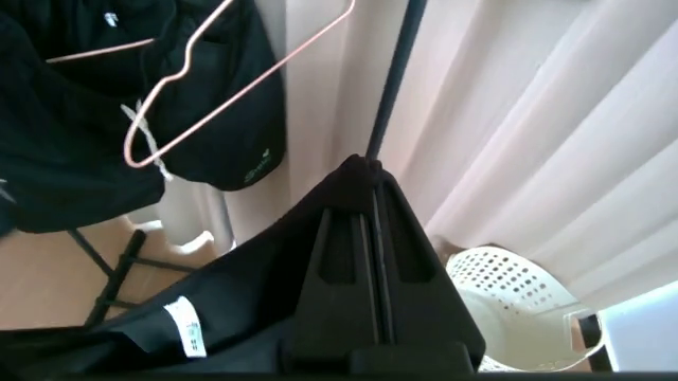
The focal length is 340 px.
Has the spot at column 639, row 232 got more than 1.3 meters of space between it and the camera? No.
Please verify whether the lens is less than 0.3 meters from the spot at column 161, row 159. No.
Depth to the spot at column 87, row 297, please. ~1.190 meters.
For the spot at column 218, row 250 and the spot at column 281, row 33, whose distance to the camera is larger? The spot at column 218, row 250.
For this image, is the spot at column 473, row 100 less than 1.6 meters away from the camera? Yes.
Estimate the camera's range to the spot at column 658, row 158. ~0.728 meters.
